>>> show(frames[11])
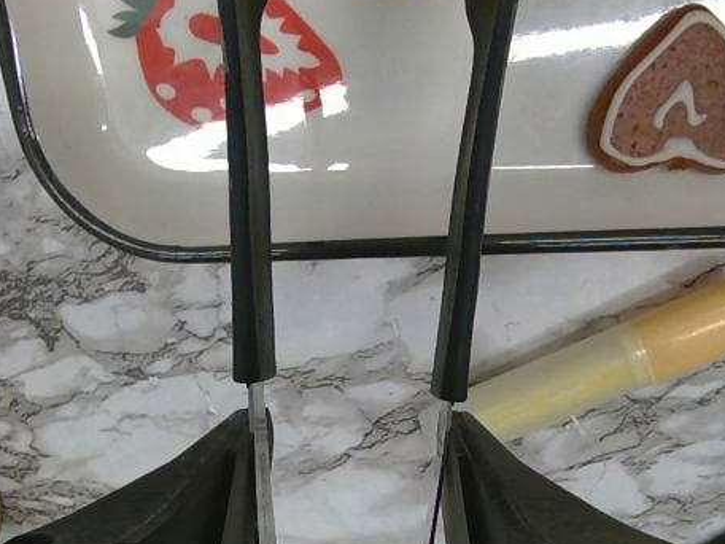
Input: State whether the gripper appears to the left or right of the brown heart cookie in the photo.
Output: left
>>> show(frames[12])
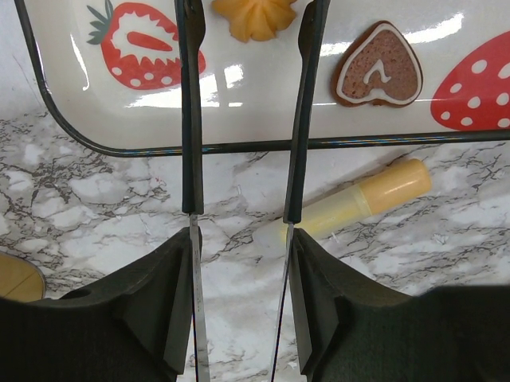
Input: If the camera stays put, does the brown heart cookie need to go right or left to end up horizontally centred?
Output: left
